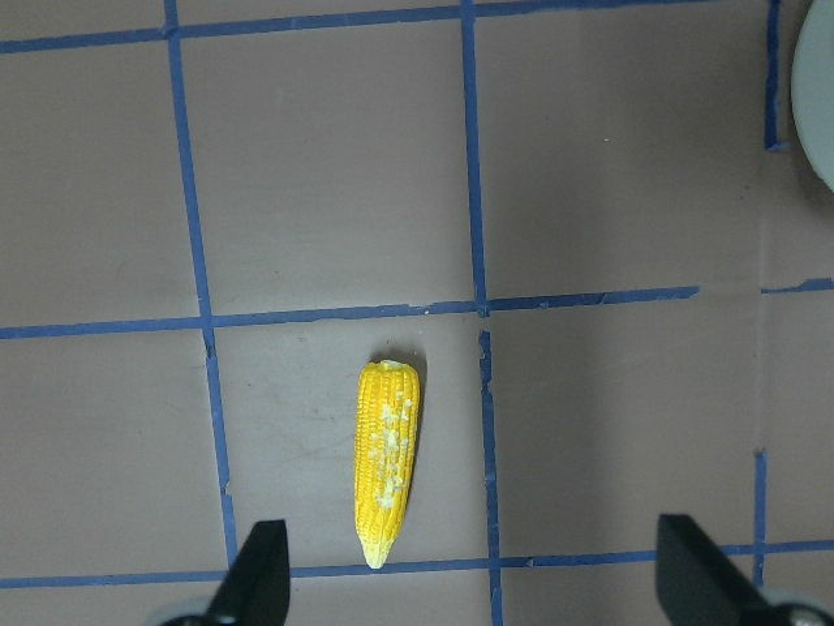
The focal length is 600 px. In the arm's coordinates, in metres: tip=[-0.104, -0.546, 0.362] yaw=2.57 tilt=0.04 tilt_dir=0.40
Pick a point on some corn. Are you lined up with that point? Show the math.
Corn: pixel (388, 385)
Going straight down, the gripper lands at: (444, 324)
Gap right in the image ≈ -0.046 m
Gap up in the image ≈ -0.044 m
Image right, in the arm's axes = (cos(yaw), sin(yaw)) = (cos(2.57), sin(2.57)) = (-0.841, 0.541)
Image up, in the arm's axes = (-sin(yaw), cos(yaw)) = (-0.541, -0.841)
Move = gap right × image right + gap up × image up = -0.046 × (-0.841, 0.541) + (-0.044) × (-0.541, -0.841) = (0.062, 0.012) m
Goal = tip + move = (-0.104, -0.546) + (0.062, 0.012) = (-0.042, -0.534) m
Length of the move = √(0.062² + 0.012²) = 0.063 m
Lined up (within 0.02 m)? 0.063 ≥ 0.02, so no
